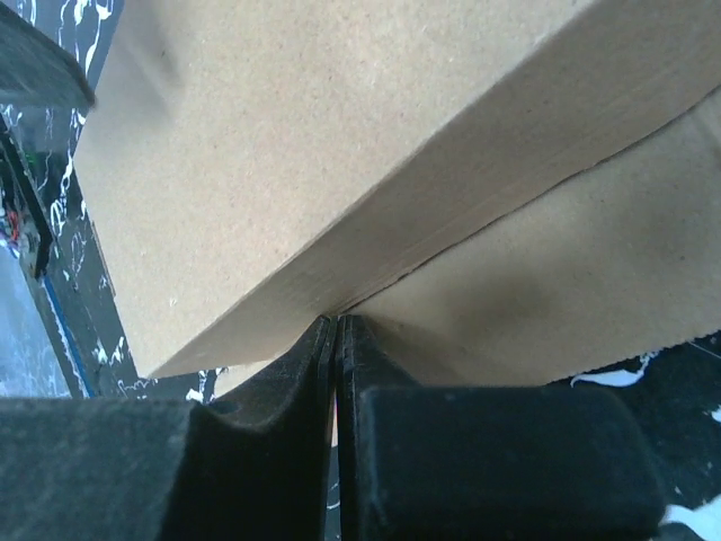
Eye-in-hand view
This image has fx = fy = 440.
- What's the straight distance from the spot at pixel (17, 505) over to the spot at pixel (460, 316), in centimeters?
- About 10.7 cm.
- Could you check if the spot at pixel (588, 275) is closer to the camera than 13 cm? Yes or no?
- Yes.
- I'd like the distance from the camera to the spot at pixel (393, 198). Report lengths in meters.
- About 0.081 m.
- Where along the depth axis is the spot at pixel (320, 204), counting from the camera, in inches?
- About 3.3 in.
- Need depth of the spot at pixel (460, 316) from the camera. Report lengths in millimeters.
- About 123 mm.
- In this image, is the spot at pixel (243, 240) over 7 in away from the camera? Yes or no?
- No.
